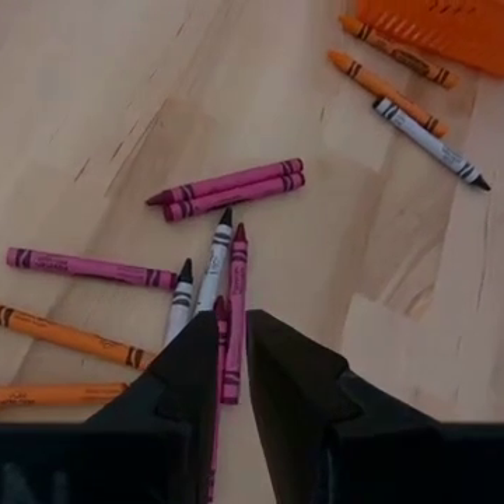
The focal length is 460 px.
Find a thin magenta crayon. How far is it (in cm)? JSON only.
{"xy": [282, 184], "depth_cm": 25.0}
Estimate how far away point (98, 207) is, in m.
0.230
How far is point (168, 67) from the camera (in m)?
0.265
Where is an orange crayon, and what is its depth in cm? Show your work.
Location: (363, 76)
Edge pixels: (328, 52), (445, 134)
Apparent size = √((445 - 328)² + (134 - 52)²) = 143 px
Real size ≈ 9.2 cm
Distance = focal length × real size / apparent size = 460 × 9.2 / 143 = 29.6 cm
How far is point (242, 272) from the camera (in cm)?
23.2
